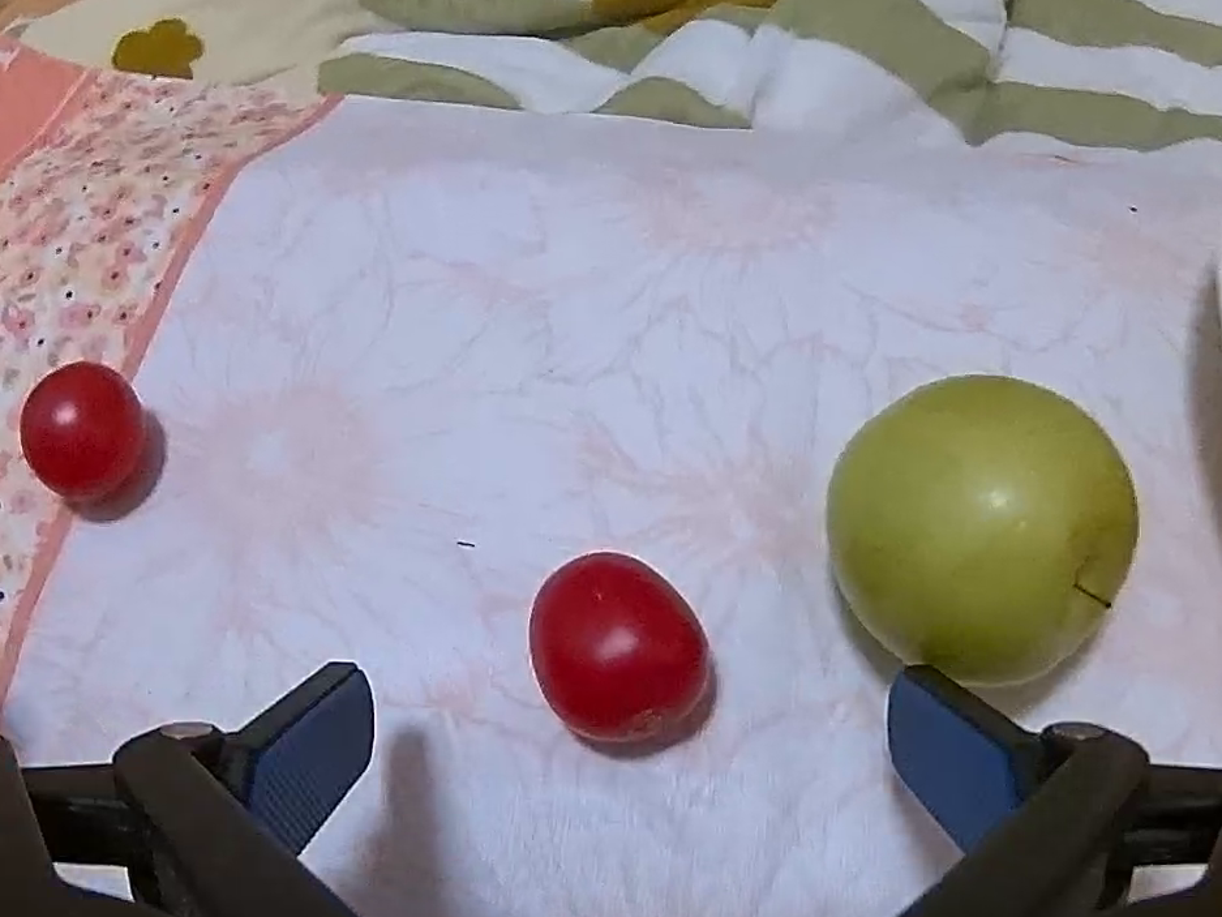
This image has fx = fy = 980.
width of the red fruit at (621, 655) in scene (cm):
2.9
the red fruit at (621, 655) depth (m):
0.160
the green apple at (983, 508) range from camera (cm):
14.3
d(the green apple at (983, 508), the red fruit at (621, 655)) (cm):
6.4
